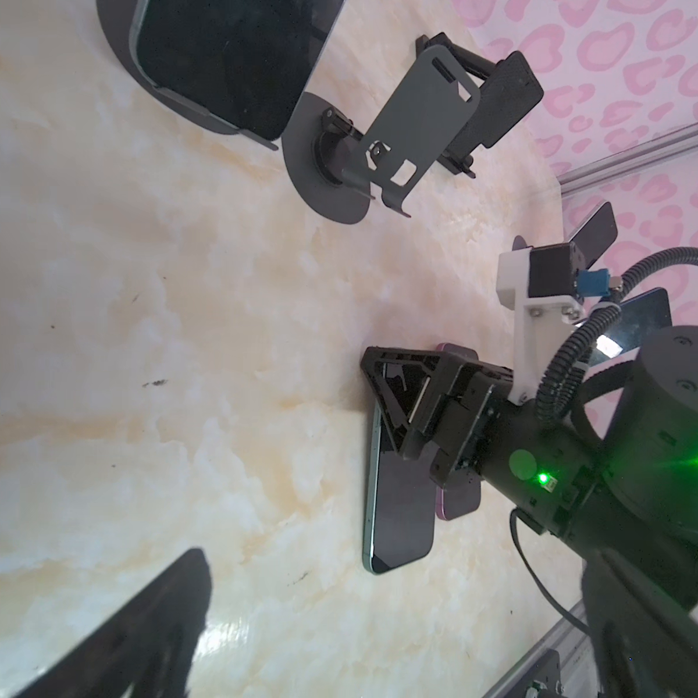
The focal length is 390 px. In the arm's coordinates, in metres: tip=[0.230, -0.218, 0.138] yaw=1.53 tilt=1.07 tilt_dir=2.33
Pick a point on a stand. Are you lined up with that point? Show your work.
Stand: at (414, 121)
Where the gripper would land if lowered vertically: (156, 515)
Gap right in the image ≈ 0.075 m
Gap up in the image ≈ 0.191 m
Image right, in the arm's axes = (cos(yaw), sin(yaw)) = (cos(1.53), sin(1.53)) = (0.041, 0.999)
Image up, in the arm's axes = (-sin(yaw), cos(yaw)) = (-0.999, 0.041)
Move = gap right × image right + gap up × image up = 0.075 × (0.041, 0.999) + 0.191 × (-0.999, 0.041) = (-0.188, 0.083) m
Goal = tip + move = (0.230, -0.218) + (-0.188, 0.083) = (0.042, -0.135) m
Distance to move = √((-0.188)² + 0.083²) = 0.206 m
Lined up (within 0.02 m)? 0.206 ≥ 0.02, so no
